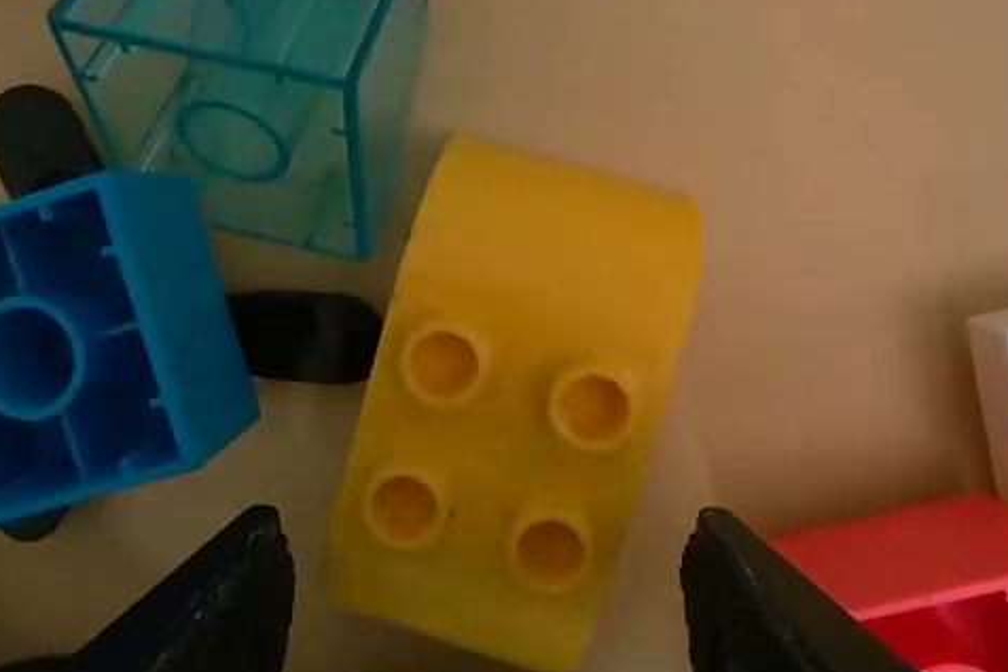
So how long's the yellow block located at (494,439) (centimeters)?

5.7 centimetres

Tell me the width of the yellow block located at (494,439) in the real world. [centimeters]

3.2 centimetres

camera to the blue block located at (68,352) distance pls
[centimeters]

9.2 centimetres

